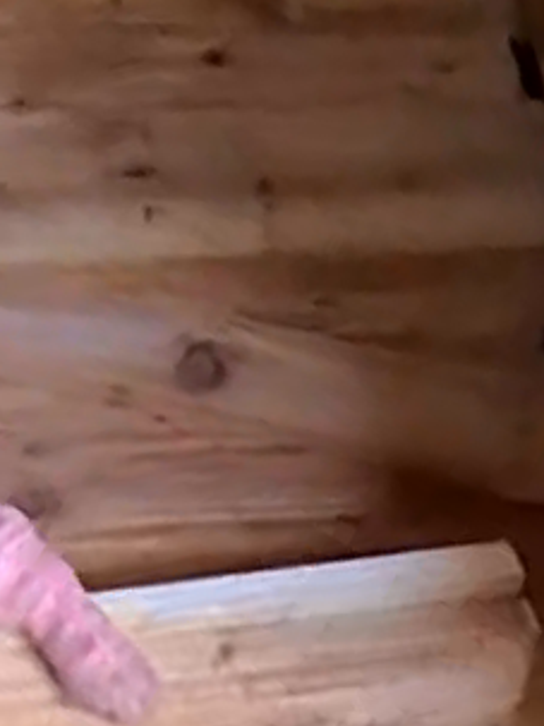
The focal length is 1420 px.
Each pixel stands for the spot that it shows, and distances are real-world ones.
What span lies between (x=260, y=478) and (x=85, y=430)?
0.09 m

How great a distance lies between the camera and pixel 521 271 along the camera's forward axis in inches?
29.32

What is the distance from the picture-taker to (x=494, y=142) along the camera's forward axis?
0.79m

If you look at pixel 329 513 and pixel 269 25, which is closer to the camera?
pixel 329 513

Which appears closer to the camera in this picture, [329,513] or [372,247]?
[329,513]

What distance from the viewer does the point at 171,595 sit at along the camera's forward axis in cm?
54.7

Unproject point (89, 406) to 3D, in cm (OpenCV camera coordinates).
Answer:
(-8.5, 2.0, 66.5)

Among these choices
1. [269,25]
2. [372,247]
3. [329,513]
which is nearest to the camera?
[329,513]

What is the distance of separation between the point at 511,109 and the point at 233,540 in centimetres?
31.1

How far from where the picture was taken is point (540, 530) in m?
0.65

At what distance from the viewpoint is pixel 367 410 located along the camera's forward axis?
2.195ft

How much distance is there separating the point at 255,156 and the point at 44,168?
11.4cm

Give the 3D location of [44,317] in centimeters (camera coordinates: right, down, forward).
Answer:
(-10.8, -2.2, 67.4)

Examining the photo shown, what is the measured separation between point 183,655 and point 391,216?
303 mm

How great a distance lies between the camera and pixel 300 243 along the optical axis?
737 millimetres

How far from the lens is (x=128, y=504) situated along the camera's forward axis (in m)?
0.65

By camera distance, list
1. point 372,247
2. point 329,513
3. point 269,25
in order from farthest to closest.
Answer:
point 269,25 > point 372,247 > point 329,513

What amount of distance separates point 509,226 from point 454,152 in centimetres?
5.7

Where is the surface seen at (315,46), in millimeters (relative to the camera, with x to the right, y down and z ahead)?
(25, -183, 820)

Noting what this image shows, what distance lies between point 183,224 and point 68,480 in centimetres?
15.9

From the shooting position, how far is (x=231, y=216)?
74.1 centimetres

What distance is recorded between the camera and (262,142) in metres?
0.78
